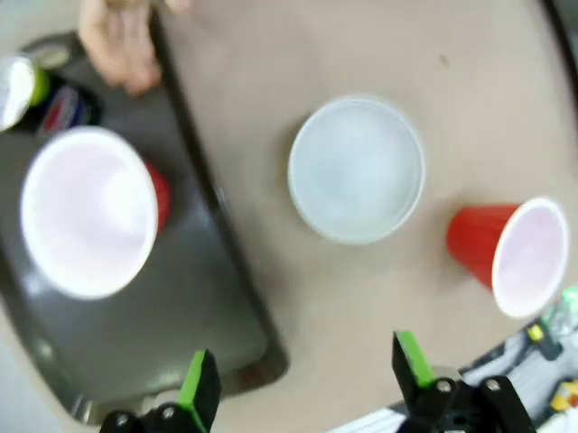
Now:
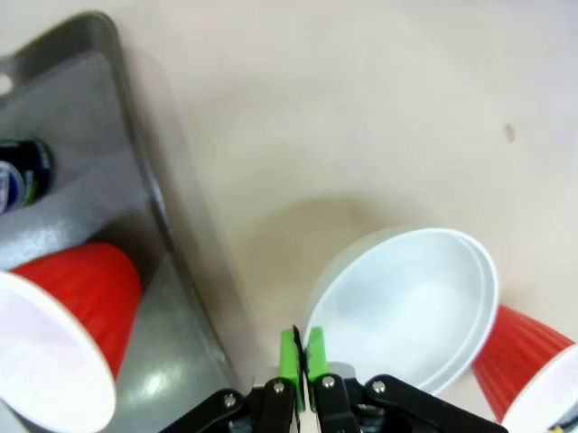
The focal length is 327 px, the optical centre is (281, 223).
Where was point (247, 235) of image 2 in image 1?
[250, 143]
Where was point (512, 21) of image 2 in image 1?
out of view
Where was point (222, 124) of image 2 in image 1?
[225, 69]
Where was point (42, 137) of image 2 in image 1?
[94, 89]
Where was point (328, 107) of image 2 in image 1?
[296, 52]
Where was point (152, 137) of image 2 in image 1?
[177, 79]
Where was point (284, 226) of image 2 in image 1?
[275, 134]
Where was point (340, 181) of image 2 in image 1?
[312, 100]
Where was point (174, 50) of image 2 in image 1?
[188, 25]
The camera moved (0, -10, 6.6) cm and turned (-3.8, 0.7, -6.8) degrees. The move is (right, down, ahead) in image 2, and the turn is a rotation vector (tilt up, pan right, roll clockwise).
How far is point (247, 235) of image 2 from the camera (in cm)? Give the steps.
Match in image 1: (250, 143)
Lens distortion: small
Without the rotation = (250, 143) rotated by (3.8, -0.7, 6.8) degrees = (257, 116)
Parallax in y = 116 − 235 = -119 px
Pixels from centre = 116 − 223 = -107 px
Depth = (focal length × move down − pixels from centre × move ahead) ÷ parallax = (327 × (-10) − (-107) × 6.6) ÷ (-119) = (-3270 − (-706.2)) ÷ (-119) = -2563.8 ÷ (-119) = 21.5 cm
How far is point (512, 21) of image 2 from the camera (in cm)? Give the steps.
Match in image 1: out of view, so can't triangulate
Estimated depth ≈ 20.5 cm
